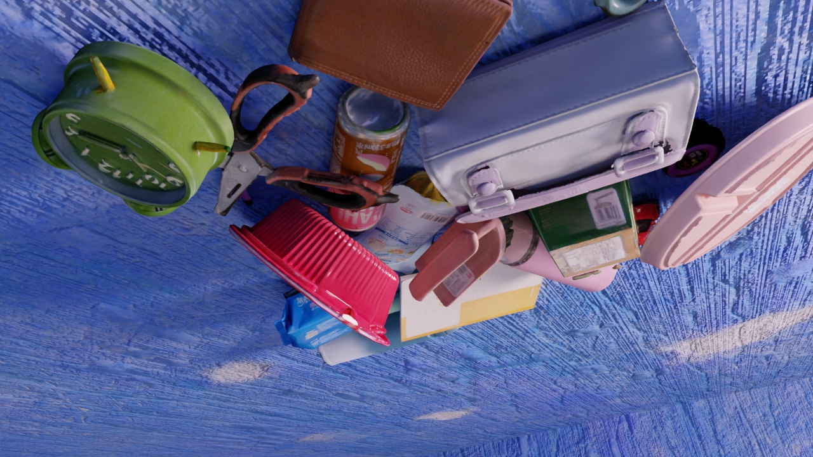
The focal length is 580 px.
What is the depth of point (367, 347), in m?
0.854
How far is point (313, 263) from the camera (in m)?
0.538
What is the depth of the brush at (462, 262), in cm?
60.3
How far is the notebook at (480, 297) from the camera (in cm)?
78.5
